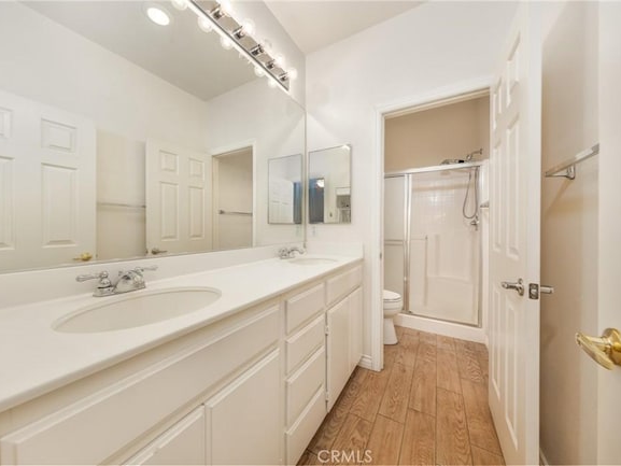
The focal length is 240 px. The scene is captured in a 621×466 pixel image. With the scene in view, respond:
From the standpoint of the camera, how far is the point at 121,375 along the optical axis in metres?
0.43

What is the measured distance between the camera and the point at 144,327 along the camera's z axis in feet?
1.71

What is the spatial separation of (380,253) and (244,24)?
1.69 m

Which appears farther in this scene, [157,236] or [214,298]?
[157,236]

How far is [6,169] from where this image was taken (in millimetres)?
654

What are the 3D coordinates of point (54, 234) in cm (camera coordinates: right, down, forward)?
(-86, 0, 74)

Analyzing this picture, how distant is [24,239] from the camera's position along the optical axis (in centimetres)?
69

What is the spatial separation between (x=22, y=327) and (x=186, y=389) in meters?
0.41

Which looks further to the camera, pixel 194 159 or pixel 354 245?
pixel 354 245

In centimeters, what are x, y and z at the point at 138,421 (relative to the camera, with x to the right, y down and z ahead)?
(-35, 38, 46)

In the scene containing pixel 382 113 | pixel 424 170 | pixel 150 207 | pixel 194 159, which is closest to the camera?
pixel 150 207

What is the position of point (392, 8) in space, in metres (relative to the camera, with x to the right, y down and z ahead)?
(0.55, -1.55, 1.67)

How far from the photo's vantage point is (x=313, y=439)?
3.94 feet

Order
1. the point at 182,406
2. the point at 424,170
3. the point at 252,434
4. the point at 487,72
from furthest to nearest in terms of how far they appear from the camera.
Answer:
the point at 424,170 > the point at 487,72 > the point at 252,434 > the point at 182,406

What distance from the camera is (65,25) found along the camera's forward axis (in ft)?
2.52

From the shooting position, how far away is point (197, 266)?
3.81 ft

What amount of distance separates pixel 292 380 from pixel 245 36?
185 cm

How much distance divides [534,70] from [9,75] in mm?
1630

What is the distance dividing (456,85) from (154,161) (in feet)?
5.88

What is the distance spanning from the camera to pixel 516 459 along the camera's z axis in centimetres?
94

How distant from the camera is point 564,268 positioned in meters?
0.99

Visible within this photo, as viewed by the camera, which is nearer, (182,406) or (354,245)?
(182,406)

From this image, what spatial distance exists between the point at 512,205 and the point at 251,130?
4.81 ft
